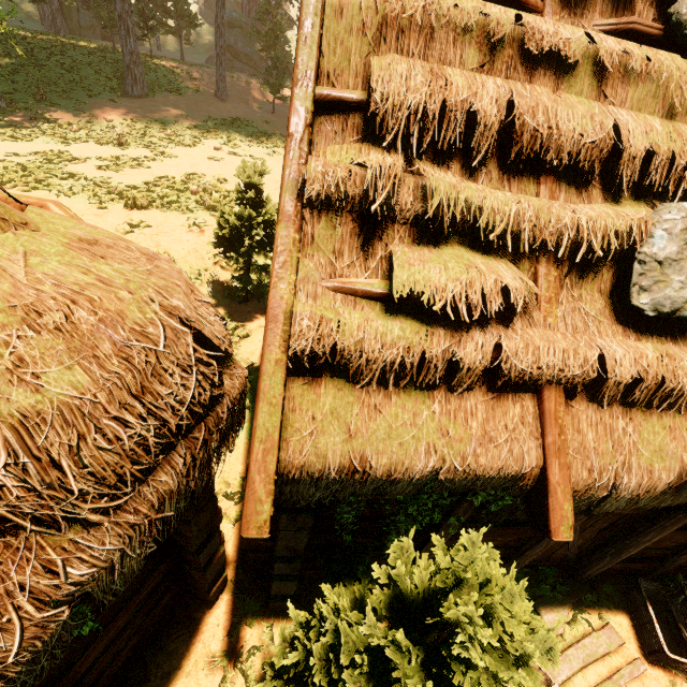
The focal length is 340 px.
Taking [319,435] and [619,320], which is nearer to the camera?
[319,435]

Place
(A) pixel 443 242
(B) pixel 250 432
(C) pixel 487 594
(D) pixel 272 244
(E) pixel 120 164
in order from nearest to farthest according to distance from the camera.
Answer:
(C) pixel 487 594, (A) pixel 443 242, (B) pixel 250 432, (D) pixel 272 244, (E) pixel 120 164

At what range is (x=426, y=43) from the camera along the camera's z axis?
8.78ft

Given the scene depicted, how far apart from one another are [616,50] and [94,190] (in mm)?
13617

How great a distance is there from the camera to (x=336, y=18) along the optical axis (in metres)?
2.67

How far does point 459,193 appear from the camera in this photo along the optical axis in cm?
251

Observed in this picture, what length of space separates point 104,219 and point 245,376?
10.2m

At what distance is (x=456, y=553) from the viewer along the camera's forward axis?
1.97 m

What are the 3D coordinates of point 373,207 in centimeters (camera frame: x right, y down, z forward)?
(20, -94, 237)

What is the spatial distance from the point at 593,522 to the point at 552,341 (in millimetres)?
3400

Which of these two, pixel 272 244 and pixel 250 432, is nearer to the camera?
pixel 250 432

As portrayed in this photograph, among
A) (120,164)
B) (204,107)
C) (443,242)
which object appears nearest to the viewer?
(443,242)

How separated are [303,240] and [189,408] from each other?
1.37 m

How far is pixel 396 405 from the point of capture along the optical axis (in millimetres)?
2451

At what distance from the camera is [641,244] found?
2742 millimetres

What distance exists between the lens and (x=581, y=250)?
271cm

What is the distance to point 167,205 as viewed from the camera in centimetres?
1089

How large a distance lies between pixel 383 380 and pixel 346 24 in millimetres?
2771

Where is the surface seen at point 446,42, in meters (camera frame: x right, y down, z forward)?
(0.80, -2.36, 2.70)

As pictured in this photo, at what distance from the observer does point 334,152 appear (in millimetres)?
2641

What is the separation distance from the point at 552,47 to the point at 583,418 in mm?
2990

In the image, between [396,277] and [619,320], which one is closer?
[396,277]

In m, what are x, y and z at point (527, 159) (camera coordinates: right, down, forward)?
(1.55, -1.55, 2.88)
